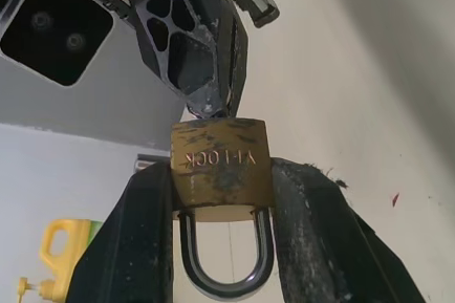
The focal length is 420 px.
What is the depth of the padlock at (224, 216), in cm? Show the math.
Actual span: about 4.3 cm
Edges: (218, 118), (230, 300)
Span in pixels = sqrt((230 - 218)^2 + (300 - 118)^2) = 182 px
Depth = focal length * actual span / span in pixels = 420 * 4.3 / 182 = 9.9 cm
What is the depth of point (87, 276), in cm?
6.5
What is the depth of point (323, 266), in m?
0.063
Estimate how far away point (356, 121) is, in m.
0.228
